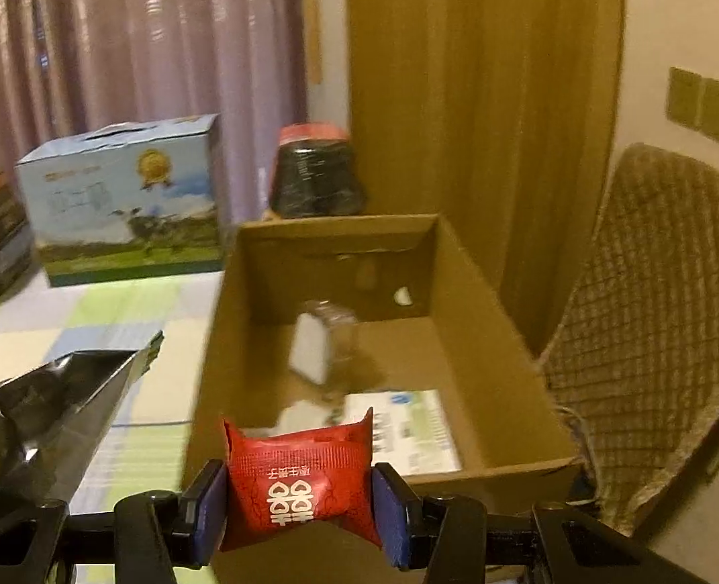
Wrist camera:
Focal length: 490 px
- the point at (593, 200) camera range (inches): 33.2
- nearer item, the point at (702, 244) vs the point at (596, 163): point at (702, 244)
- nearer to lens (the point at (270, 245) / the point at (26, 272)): point at (270, 245)
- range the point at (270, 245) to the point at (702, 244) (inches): 22.0
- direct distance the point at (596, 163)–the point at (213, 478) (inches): 34.8
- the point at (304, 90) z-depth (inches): 56.4
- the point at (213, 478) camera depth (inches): 4.3
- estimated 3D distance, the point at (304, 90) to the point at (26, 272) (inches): 40.1
